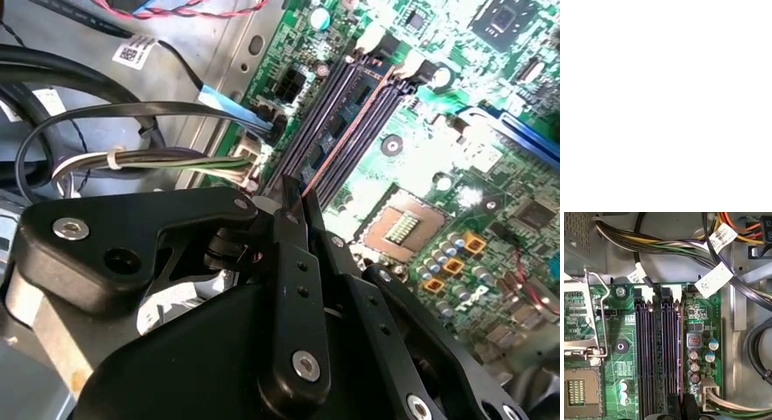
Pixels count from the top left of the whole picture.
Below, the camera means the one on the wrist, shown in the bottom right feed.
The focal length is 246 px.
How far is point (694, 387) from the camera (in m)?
0.195
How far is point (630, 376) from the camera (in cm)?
19.7
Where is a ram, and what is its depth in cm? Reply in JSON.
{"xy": [681, 379], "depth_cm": 18.8}
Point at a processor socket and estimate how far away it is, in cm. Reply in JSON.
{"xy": [577, 390], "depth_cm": 19.8}
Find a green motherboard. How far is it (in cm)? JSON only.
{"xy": [628, 366], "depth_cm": 19.7}
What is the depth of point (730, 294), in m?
0.200
